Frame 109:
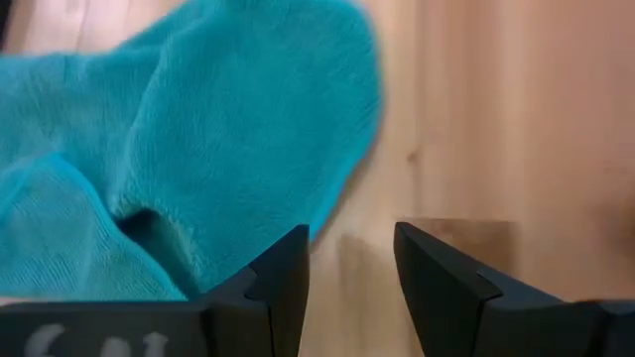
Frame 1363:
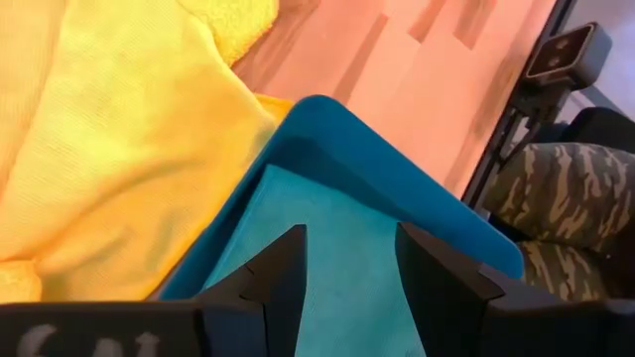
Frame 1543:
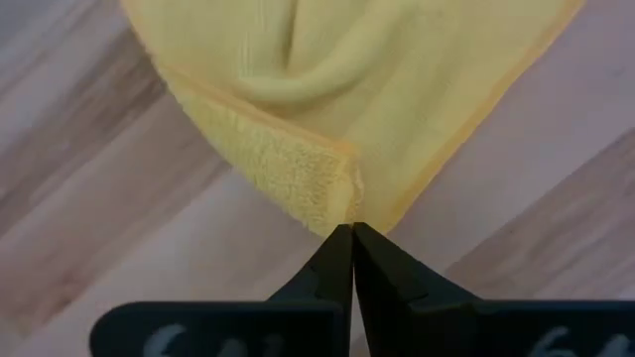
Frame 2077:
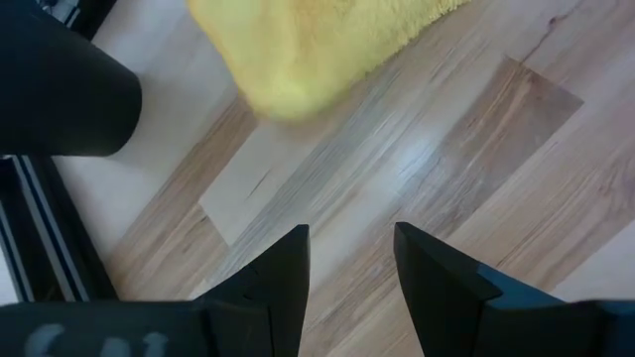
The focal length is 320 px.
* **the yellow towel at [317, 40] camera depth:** 18.1 centimeters
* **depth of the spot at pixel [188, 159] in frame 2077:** 23.6 centimeters
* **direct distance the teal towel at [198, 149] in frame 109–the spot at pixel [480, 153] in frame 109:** 11.8 centimeters
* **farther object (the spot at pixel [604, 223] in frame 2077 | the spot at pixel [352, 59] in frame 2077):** the spot at pixel [352, 59] in frame 2077
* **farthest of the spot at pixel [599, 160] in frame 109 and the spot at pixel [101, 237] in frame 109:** the spot at pixel [101, 237] in frame 109
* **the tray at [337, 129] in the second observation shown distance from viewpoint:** 20.2 centimeters
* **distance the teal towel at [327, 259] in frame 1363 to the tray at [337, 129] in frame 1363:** 9.7 centimeters
